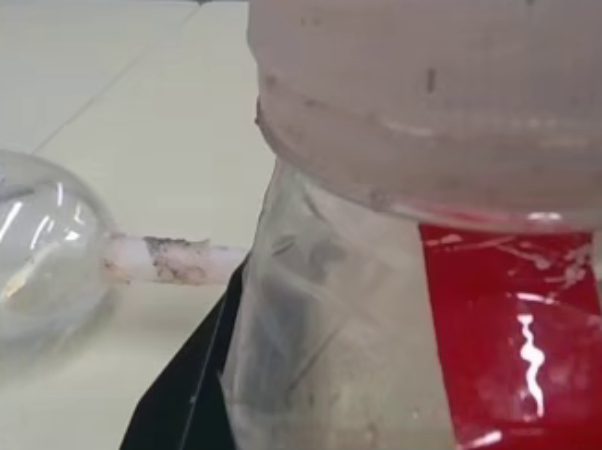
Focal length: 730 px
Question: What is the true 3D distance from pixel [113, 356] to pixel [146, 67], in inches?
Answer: Somewhere around 11.2 in.

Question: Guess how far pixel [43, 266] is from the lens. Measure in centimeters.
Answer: I'd say 24.1 cm.

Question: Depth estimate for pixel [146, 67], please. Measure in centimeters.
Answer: Roughly 49.6 cm.

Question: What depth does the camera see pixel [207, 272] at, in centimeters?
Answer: The camera is 23.5 cm from pixel [207, 272].

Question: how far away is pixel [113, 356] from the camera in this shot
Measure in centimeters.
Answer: About 25.7 cm from the camera.

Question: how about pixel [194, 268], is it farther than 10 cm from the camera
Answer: Yes.

